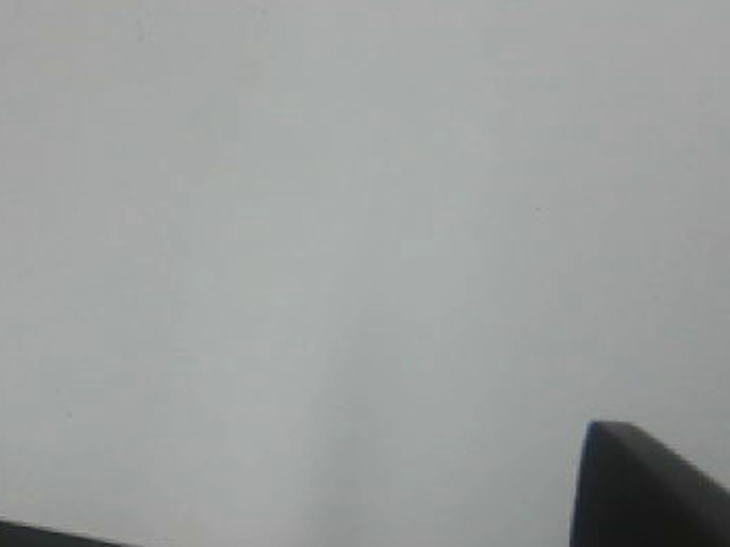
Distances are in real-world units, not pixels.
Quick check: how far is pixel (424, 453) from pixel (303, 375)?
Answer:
about 45 millimeters
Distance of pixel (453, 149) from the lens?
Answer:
about 349 millimeters
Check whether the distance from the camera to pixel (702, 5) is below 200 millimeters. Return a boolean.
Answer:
false
